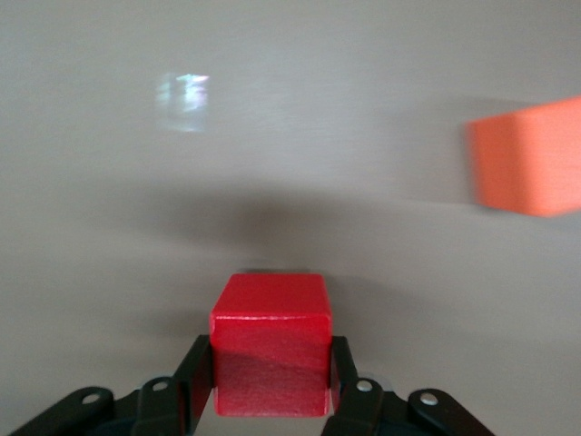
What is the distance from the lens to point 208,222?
19.8cm

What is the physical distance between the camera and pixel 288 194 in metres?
0.197

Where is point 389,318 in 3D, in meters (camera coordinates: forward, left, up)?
(0.211, -0.058, -0.058)

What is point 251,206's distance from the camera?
7.77 inches

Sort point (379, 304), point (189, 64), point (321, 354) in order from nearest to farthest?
point (321, 354), point (189, 64), point (379, 304)

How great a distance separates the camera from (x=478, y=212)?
0.664 ft

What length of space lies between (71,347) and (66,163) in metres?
0.108

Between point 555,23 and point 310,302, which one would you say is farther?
point 555,23

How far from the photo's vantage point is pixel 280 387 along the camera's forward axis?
0.147m

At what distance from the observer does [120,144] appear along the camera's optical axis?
0.620ft

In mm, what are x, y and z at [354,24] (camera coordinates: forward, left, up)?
(182, -32, 103)

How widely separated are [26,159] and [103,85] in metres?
0.059

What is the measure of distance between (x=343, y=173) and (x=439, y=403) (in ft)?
0.406

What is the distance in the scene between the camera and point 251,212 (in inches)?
7.79

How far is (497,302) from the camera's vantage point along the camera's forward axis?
0.696 feet

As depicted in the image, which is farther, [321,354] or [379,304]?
[379,304]

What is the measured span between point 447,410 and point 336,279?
109 millimetres

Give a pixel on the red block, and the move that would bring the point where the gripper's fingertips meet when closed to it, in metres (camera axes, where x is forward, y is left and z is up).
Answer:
(270, 343), offset (-0.020, -0.001, 0.012)
